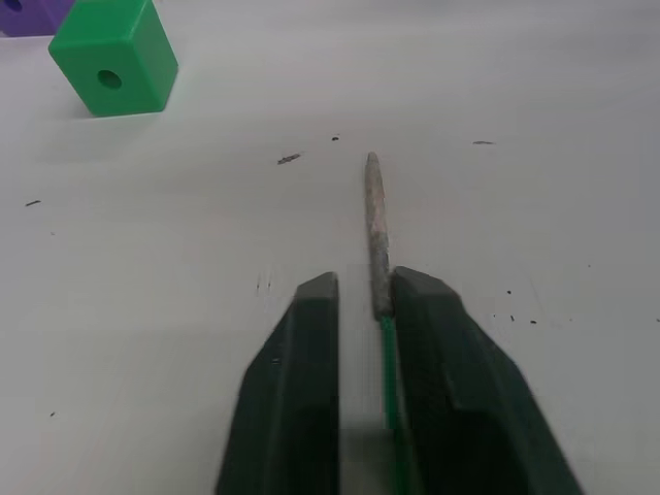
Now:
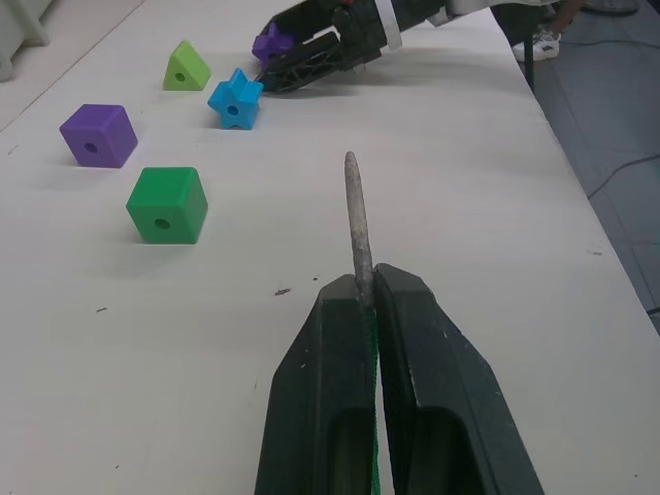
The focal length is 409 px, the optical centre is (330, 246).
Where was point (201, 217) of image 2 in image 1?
[168, 76]
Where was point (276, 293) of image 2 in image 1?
[280, 161]
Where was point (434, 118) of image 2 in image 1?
out of view
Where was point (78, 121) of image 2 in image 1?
out of view
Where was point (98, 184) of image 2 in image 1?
[29, 54]
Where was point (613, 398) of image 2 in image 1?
out of view
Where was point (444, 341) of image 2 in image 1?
on the gripper
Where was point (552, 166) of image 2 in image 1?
out of view
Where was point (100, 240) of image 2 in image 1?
[32, 119]
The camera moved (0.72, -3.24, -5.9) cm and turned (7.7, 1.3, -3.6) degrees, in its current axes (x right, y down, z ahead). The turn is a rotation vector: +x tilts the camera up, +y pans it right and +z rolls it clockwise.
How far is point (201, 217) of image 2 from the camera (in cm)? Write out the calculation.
Same point in image 1: (168, 76)
Lens distortion: small
Corrected for the turn = (168, 76) rotated by (-7.7, -1.3, 3.6) degrees = (174, 127)
Parallax in y = 127 - 217 = -90 px
Pixels from centre = 127 - 246 = -119 px
Depth = (focal length * move down - pixels from centre * move ahead) / parallax = (409 * (-3.24) - (-119) * (-5.9)) / (-90) = (-1325.16 - 702.1) / (-90) = -2027.26 / (-90) = 22.5 cm
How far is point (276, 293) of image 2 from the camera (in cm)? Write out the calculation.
Same point in image 1: (280, 161)
Lens distortion: small
Corrected for the turn = (280, 161) rotated by (-7.7, -1.3, 3.6) degrees = (275, 214)
Parallax in y = 214 - 293 = -79 px
Pixels from centre = 214 - 246 = -32 px
Depth = (focal length * move down - pixels from centre * move ahead) / parallax = (409 * (-3.24) - (-32) * (-5.9)) / (-79) = (-1325.16 - 188.8) / (-79) = -1513.96 / (-79) = 19.2 cm
